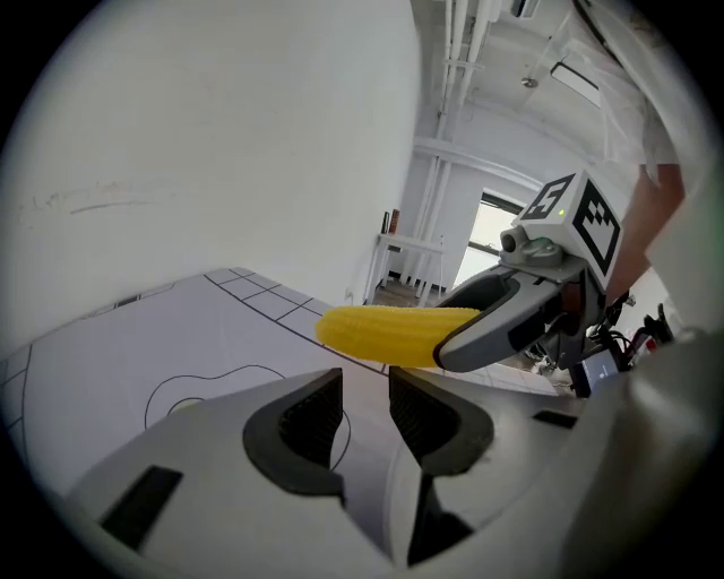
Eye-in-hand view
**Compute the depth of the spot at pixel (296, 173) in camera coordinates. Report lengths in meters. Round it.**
The depth is 0.36 meters.

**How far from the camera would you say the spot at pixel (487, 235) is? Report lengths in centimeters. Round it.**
About 224 centimeters from the camera.

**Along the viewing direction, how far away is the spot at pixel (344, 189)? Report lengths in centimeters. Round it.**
It's about 62 centimeters away.

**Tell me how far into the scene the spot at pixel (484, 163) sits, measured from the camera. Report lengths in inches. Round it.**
It's roughly 64 inches from the lens.

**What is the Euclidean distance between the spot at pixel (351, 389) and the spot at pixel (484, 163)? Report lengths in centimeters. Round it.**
The distance is about 274 centimeters.

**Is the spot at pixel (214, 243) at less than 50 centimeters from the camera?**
Yes

